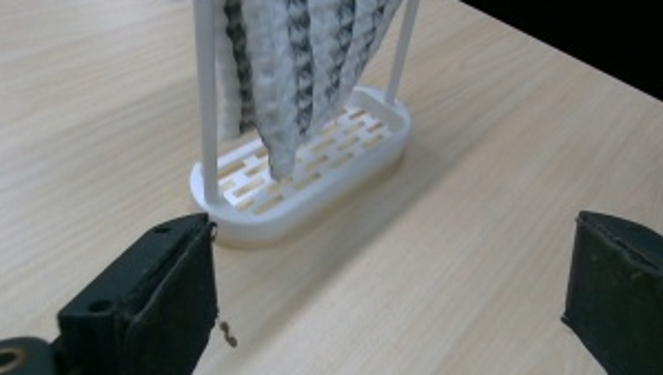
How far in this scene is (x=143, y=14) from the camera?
1.446 ft

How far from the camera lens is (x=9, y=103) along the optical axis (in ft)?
1.105

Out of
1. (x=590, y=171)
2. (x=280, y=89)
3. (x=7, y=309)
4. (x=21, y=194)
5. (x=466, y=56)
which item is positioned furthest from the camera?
(x=466, y=56)

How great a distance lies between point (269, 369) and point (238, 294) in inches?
1.78

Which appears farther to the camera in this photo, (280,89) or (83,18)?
(83,18)

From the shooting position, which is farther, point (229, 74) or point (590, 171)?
point (590, 171)

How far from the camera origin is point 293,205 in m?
0.272

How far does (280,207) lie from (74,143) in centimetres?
15.1

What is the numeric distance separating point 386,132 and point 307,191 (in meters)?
0.097

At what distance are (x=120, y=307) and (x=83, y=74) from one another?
0.356 metres

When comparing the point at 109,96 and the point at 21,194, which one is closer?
the point at 21,194

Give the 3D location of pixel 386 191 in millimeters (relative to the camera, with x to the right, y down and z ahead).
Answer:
(38, 3, 324)

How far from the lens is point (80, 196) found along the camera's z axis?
0.947 ft

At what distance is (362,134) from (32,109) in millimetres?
225

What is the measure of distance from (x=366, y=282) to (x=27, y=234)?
18.7cm

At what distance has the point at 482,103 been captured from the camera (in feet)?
1.360

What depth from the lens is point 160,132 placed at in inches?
13.26

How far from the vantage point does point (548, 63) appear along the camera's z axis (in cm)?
48.1

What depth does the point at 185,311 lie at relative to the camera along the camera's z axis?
0.270ft

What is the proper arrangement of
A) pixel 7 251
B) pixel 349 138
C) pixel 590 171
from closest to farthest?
1. pixel 7 251
2. pixel 349 138
3. pixel 590 171

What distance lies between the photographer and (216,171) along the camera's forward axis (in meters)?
0.248

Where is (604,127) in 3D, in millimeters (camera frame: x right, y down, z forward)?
(241, -53, 413)

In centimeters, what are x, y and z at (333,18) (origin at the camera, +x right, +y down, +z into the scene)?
(0.1, -7.1, 20.7)
